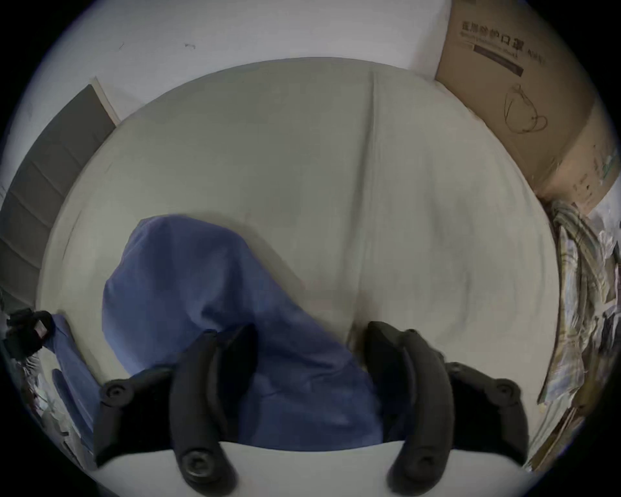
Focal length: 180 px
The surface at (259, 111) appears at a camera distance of one hundred ninety-two millimetres.
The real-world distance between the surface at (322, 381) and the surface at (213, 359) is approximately sixty-four millimetres.
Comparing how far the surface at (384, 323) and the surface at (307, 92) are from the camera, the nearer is the surface at (384, 323).
